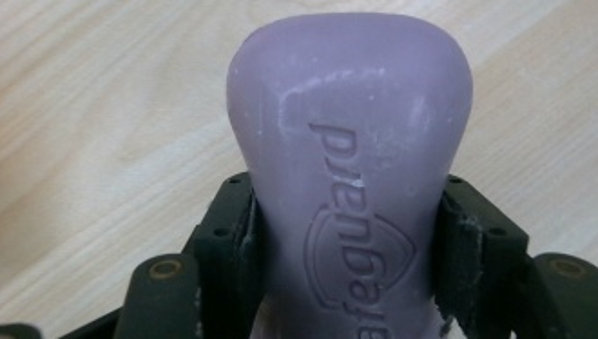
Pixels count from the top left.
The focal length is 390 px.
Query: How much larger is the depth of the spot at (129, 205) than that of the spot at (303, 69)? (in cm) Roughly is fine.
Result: 8 centimeters
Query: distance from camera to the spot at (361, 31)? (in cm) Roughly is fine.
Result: 8 centimeters
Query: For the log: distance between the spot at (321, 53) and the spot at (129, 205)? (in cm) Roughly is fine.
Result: 11 centimeters
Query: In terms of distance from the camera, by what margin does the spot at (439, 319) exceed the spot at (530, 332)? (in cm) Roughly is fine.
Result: 2 centimeters
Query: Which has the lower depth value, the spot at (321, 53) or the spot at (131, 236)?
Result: The spot at (321, 53)
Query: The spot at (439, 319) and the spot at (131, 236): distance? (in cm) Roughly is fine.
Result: 12 centimeters
